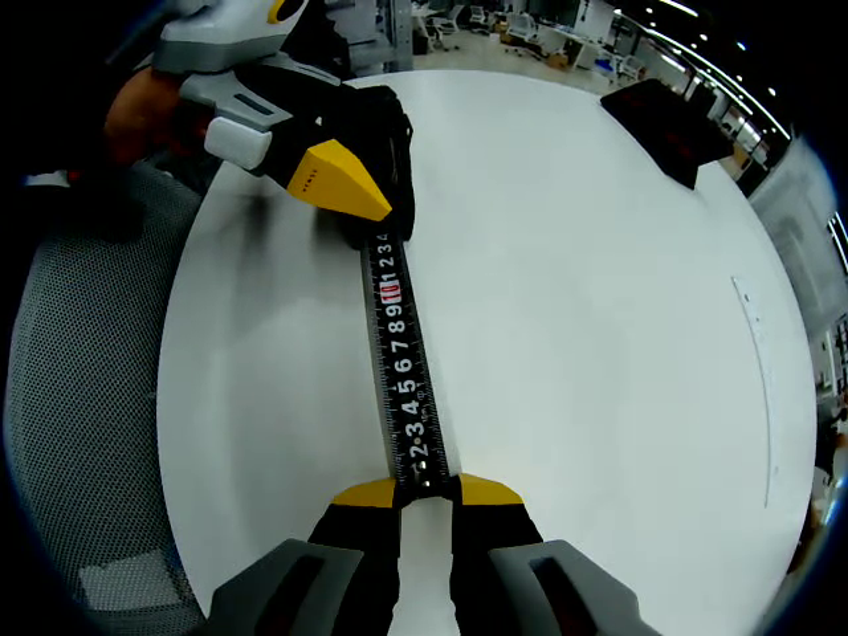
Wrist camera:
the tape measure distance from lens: 0.118 m
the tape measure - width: 0.023 m
